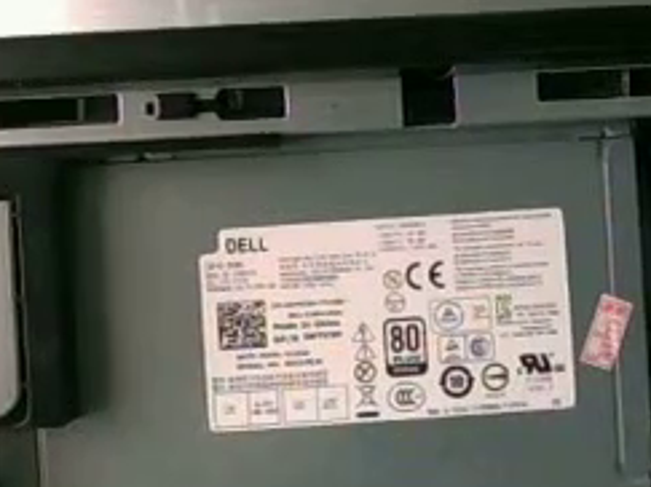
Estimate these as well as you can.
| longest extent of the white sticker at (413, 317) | 8cm. |
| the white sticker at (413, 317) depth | 22cm. |
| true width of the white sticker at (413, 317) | 4cm. |
